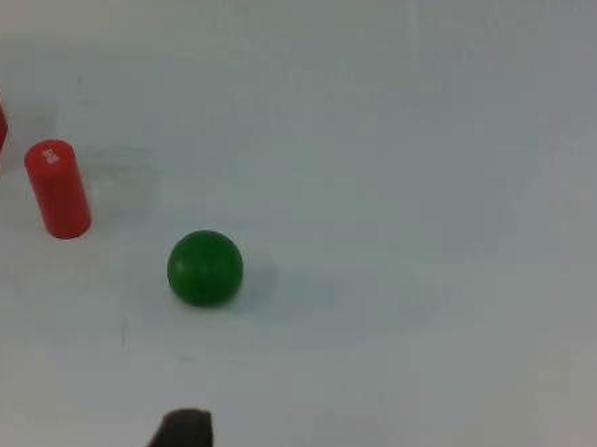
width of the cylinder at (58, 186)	2.9 cm
